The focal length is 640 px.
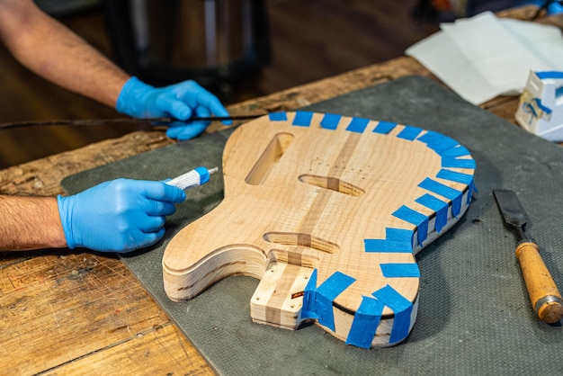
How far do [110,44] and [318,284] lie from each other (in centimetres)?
285

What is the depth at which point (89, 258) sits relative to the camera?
108 cm

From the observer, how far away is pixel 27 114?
2.88 metres

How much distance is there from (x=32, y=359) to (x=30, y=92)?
2427 mm

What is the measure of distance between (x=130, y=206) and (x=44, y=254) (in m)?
0.19

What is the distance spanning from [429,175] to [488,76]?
598mm

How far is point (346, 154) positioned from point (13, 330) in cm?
63

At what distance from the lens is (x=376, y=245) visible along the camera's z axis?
0.97 metres

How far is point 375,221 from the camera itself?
1025 millimetres

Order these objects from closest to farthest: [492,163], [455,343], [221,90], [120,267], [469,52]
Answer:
[455,343] < [120,267] < [492,163] < [469,52] < [221,90]

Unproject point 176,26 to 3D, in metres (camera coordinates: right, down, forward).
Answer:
(-0.47, -0.73, 2.90)

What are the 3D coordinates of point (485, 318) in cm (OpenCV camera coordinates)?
(30, 19, 94)

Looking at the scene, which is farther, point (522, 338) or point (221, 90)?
point (221, 90)

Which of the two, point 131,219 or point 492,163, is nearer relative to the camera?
point 131,219

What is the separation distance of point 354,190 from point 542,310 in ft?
1.18

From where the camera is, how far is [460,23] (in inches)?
71.1

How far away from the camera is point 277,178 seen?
3.74 feet

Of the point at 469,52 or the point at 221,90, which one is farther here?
the point at 221,90

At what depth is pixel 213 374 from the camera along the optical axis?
881 millimetres

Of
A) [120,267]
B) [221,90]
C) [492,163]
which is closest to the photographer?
[120,267]

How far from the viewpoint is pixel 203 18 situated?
9.45 feet

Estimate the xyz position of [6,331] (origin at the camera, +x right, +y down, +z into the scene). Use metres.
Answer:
(-0.40, 0.21, 0.94)

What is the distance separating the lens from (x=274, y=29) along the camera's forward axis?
363 cm
